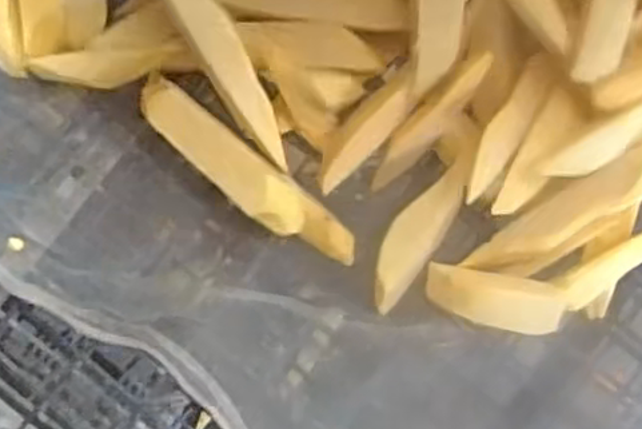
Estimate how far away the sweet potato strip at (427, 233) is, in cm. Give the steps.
Edge pixels: (469, 156), (376, 309)
Physical span ≈ 11.6 cm
Span in the image = sqrt((469 - 376)^2 + (309 - 156)^2) = 179 px
Focal length ≈ 880 px
Distance = focal length * physical span / span in the image = 880 * 11.6 / 179 = 57.0 cm
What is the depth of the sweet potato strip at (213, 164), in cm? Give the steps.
Edge pixels: (143, 88), (302, 232)
Physical span ≈ 13.7 cm
Span in the image = sqrt((302 - 143)^2 + (232 - 88)^2) = 215 px
Distance = focal length * physical span / span in the image = 880 * 13.7 / 215 = 56.1 cm
